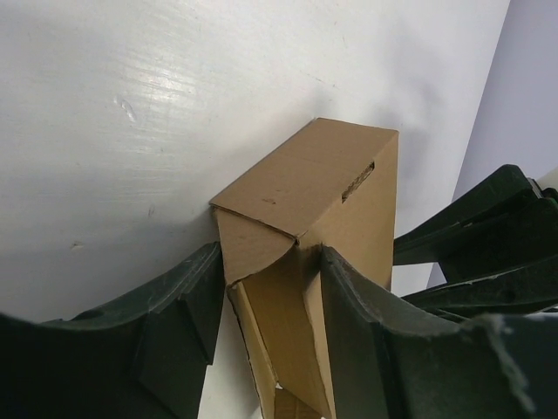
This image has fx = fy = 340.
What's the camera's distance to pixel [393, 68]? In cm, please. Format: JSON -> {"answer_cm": 27.0}
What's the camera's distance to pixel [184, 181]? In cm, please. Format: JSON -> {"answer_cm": 13.9}
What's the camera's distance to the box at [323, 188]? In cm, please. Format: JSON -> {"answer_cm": 14.9}
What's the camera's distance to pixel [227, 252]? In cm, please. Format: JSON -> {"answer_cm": 13.3}
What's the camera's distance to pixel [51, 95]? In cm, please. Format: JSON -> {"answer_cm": 9.6}
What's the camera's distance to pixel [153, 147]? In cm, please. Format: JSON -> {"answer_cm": 12.4}
